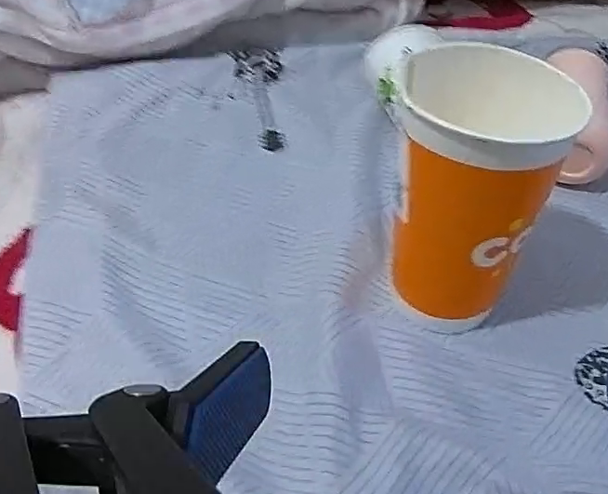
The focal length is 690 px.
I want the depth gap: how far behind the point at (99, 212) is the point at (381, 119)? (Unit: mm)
72 mm.
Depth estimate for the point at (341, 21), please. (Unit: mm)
545 mm.
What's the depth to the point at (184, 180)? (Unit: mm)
439 mm.
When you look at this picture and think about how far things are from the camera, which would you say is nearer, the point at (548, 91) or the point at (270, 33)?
The point at (548, 91).
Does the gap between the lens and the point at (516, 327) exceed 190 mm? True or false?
True.
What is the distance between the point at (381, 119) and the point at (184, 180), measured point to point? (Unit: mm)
147 mm.
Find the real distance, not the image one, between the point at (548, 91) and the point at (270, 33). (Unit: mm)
287 mm.
